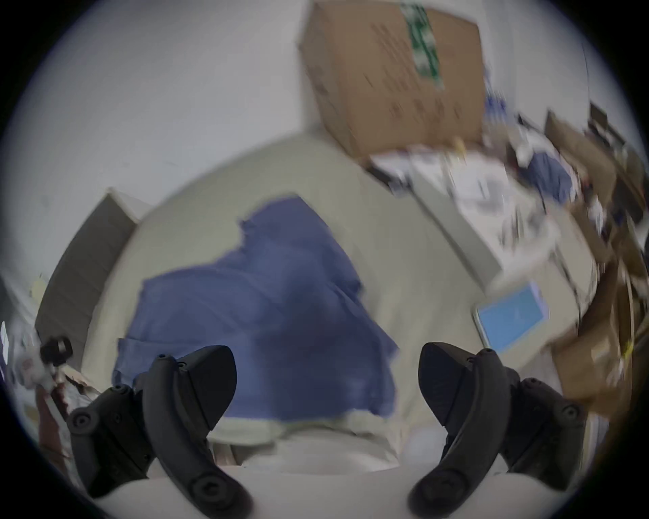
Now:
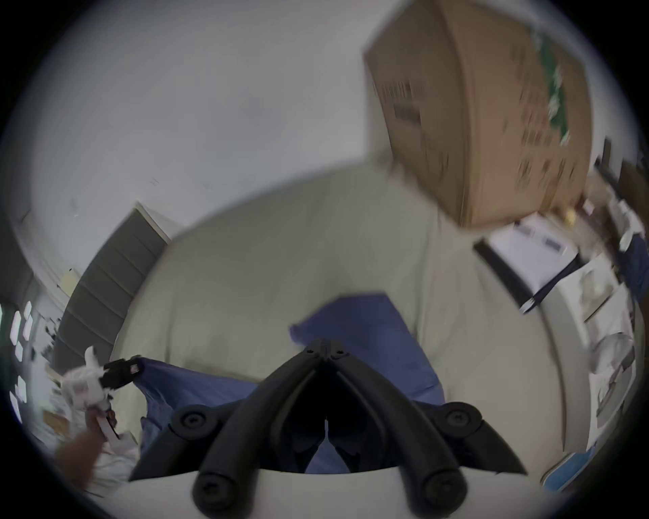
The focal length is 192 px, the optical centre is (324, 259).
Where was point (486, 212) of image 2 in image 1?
[369, 143]
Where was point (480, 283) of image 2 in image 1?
[360, 177]
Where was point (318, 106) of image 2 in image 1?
[264, 94]
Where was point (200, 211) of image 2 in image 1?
[167, 189]
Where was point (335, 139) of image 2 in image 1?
[278, 119]
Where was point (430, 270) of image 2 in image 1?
[327, 176]
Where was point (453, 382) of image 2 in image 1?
[338, 219]
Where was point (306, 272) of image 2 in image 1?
[251, 193]
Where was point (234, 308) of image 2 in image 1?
[202, 225]
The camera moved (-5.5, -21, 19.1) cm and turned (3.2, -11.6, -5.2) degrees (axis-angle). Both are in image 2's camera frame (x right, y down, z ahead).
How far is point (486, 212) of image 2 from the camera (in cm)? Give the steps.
Match in image 1: (369, 143)
Lens distortion: too large to triangulate
Estimated depth ≈ 28.8 cm
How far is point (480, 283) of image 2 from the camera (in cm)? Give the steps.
Match in image 1: (360, 177)
Lens distortion: too large to triangulate
Estimated depth ≈ 24.5 cm
